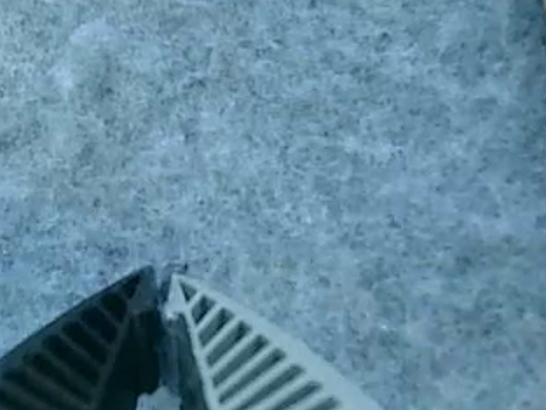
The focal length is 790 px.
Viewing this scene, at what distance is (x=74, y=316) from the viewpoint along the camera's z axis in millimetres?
112

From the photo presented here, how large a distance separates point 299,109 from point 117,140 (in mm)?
31

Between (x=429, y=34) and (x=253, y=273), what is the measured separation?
49 mm

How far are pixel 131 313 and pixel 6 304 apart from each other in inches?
1.15

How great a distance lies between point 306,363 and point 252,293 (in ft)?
0.102

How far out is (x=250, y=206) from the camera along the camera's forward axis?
5.20 inches

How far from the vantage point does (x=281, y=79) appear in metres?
0.133

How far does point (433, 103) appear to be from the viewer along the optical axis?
0.132 m

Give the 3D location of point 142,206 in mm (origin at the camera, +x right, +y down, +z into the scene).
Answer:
(-22, 0, 132)

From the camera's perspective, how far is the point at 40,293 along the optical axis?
0.431 feet

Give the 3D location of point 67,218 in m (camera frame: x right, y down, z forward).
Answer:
(-0.035, 0.002, 0.132)

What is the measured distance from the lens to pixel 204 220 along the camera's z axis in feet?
0.433

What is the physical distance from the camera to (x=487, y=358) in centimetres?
13.1

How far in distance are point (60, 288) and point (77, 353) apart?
0.092ft

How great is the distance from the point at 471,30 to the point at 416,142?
0.067 feet

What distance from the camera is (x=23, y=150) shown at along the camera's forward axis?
0.434 ft

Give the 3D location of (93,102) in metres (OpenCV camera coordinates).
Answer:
(-0.031, -0.018, 0.133)

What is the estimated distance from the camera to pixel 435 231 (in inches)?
5.19
